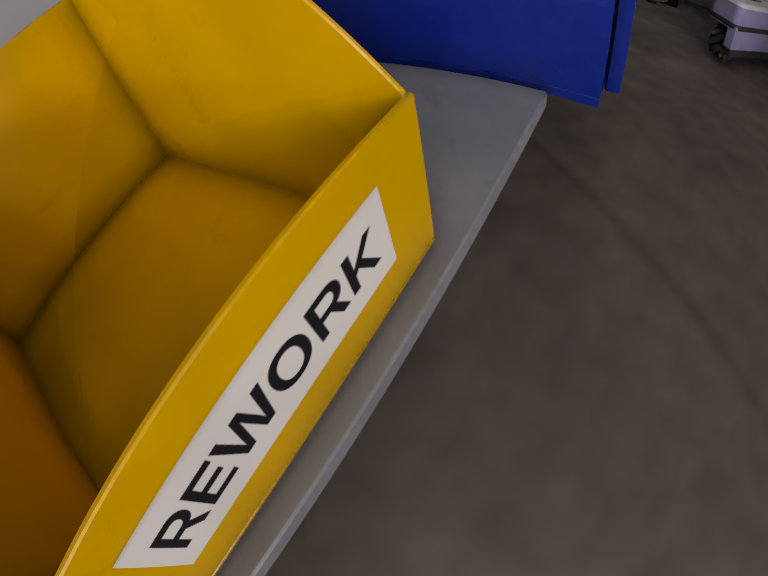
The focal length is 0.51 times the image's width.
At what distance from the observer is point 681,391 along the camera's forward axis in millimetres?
339

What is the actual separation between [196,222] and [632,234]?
519 mm

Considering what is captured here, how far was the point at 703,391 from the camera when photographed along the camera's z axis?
33.1cm

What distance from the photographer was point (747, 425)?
295 millimetres

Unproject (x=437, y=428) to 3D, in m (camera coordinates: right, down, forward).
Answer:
(0.054, 0.142, 0.380)

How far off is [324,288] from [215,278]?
0.158 m

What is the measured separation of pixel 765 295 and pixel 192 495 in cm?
64.9

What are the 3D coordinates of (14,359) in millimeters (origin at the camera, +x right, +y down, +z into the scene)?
(-372, 72, 269)

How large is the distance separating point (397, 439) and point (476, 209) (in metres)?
0.240

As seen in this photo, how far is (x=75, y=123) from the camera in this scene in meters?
0.296

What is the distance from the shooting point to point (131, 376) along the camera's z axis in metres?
0.260

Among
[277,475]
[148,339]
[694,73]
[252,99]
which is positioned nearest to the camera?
[277,475]

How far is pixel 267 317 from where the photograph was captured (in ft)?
0.490

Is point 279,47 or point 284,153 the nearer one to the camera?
point 279,47

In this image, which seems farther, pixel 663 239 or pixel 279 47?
pixel 663 239

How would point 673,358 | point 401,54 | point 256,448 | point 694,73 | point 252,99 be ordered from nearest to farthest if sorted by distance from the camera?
1. point 256,448
2. point 252,99
3. point 673,358
4. point 401,54
5. point 694,73

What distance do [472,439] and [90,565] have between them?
13.46 inches

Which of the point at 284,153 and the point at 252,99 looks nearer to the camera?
the point at 252,99

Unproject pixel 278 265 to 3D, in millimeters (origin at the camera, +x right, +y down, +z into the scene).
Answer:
(-39, -8, 144)

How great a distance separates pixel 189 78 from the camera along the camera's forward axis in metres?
0.256

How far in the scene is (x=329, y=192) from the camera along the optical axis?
0.504ft

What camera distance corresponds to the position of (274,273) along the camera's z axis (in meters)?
0.144
